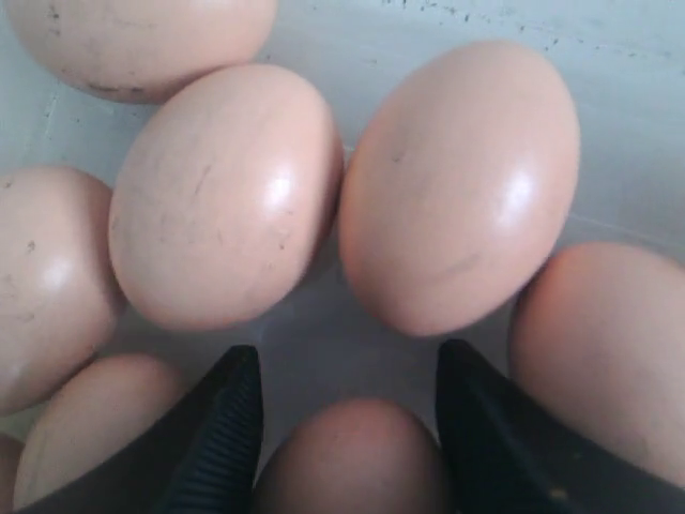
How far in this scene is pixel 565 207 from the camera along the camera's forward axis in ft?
0.299

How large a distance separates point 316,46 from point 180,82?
0.041 metres

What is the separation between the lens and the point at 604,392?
0.080 m

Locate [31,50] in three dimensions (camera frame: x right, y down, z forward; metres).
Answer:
(-0.061, -0.037, 0.106)

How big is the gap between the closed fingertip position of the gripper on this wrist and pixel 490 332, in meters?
0.036

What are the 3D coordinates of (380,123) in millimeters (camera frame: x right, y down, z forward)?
(7, -20, 93)

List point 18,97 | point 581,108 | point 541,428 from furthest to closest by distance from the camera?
point 18,97 > point 581,108 > point 541,428

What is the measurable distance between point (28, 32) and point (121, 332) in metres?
0.078

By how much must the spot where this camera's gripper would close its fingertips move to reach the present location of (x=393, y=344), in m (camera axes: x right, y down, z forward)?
(0.012, -0.006, 0.013)

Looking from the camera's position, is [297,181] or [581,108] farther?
[581,108]

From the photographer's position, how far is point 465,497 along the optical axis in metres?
0.063

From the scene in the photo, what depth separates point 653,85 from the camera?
122 mm

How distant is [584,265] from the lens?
0.093 metres

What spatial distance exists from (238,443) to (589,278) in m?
0.063

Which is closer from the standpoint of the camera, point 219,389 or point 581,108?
point 219,389

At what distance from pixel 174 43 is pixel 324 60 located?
4.4 centimetres

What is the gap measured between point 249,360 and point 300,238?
0.029 metres

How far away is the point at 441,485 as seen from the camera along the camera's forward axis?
66 millimetres

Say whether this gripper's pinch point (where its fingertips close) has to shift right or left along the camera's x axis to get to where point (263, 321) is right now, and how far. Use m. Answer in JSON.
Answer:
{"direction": "left", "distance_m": 0.022}

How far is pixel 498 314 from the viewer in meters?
0.124

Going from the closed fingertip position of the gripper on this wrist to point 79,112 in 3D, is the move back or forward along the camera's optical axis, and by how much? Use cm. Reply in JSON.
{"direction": "forward", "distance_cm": 2.6}

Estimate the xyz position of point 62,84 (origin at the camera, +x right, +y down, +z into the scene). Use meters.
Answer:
(-0.077, -0.042, 0.147)

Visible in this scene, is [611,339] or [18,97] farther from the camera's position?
[18,97]

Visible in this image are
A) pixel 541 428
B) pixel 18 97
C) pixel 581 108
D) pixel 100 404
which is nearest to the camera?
pixel 541 428

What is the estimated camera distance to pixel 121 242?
0.320 ft

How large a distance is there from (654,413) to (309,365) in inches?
3.15

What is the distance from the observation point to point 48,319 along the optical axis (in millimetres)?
105
